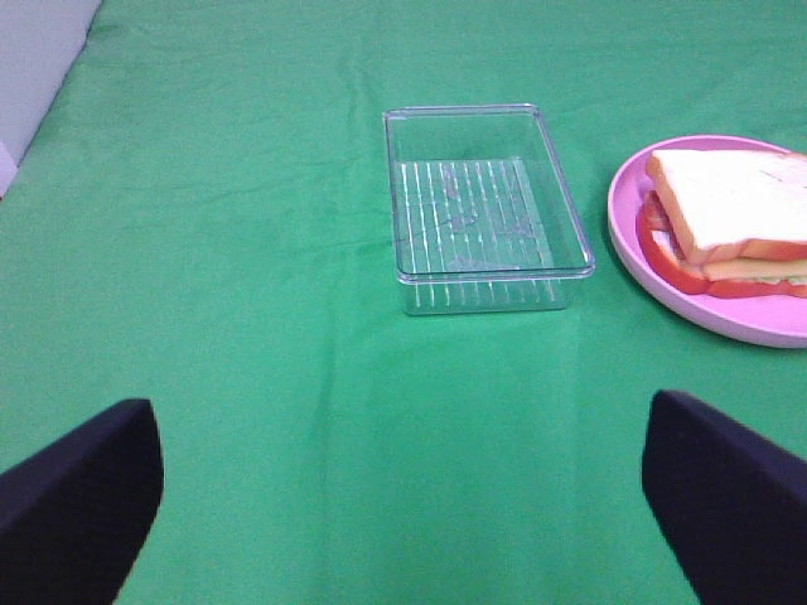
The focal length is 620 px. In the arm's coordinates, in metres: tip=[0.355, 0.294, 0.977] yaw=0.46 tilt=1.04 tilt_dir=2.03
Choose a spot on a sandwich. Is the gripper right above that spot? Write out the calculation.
Sandwich: pixel (731, 221)
Where the gripper would land: below the image
Offset right in the image ≈ 0.241 m
Offset up in the image ≈ 0.257 m
Image right, in the arm's axes = (cos(yaw), sin(yaw)) = (cos(0.46), sin(0.46)) = (0.896, 0.444)
Image up, in the arm's axes = (-sin(yaw), cos(yaw)) = (-0.444, 0.896)
Move = offset right × image right + offset up × image up = 0.241 × (0.896, 0.444) + 0.257 × (-0.444, 0.896) = (0.102, 0.337) m
Goal = tip + move = (0.355, 0.294) + (0.102, 0.337) = (0.457, 0.631) m
Distance to move = √(0.102² + 0.337²) = 0.352 m
Lined up (within 0.02 m)? 0.352 ≥ 0.02, so no
